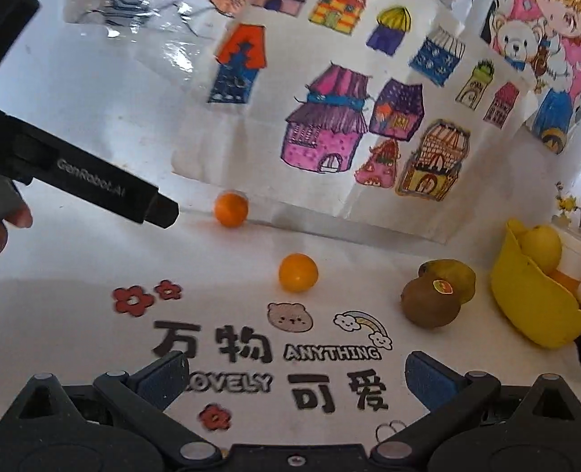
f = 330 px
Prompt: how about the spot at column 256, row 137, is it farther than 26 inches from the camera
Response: No

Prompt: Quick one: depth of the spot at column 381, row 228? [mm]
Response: 399 millimeters

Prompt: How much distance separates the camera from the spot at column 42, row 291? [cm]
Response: 19 centimeters

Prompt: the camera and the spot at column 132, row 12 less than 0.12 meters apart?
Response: No

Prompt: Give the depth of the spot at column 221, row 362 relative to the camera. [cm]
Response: 21 centimeters

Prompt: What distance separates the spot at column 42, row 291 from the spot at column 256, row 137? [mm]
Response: 227 millimeters

